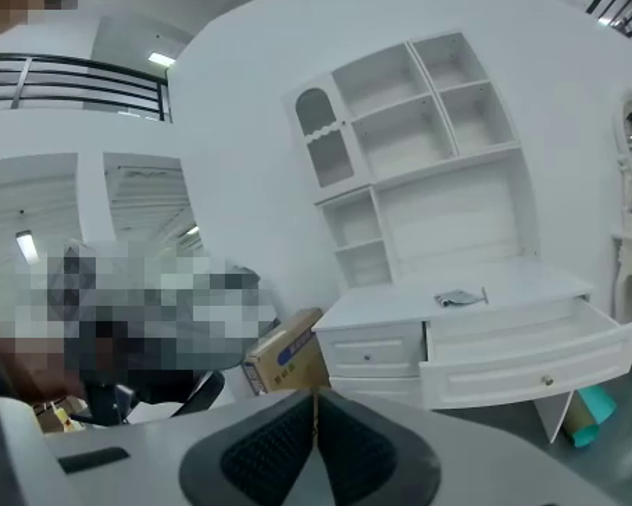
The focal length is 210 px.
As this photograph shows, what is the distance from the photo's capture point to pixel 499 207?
2.953 feet

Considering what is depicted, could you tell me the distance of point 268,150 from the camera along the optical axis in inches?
56.76

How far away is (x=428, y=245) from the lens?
109.4 cm

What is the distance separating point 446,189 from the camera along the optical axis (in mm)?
1015

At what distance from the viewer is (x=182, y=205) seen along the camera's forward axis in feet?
10.882

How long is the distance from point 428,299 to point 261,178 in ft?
4.401

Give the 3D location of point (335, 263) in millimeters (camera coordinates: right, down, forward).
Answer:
(102, 53, 1092)

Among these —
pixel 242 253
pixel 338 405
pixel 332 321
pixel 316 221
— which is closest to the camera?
pixel 338 405

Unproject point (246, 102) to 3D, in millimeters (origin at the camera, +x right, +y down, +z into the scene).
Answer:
(-532, -1197, 1463)

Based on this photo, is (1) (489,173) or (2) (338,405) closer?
(2) (338,405)

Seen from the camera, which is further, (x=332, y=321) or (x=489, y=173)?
(x=489, y=173)

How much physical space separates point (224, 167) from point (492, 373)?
2006mm

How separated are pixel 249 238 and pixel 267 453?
5.489 ft

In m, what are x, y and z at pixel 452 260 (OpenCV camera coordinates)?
(0.749, 0.024, 1.044)

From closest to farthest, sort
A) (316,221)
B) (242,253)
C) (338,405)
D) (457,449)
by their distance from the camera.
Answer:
(457,449) < (338,405) < (316,221) < (242,253)

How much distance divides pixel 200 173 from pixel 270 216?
92.0 centimetres

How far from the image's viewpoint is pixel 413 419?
0.057 meters

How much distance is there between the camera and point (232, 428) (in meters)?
0.052

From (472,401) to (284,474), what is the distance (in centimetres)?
54.9

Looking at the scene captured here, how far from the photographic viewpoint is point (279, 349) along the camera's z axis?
0.935 meters

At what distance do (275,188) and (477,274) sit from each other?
1313mm

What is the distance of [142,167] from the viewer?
5.627 ft

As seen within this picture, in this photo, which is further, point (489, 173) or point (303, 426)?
point (489, 173)
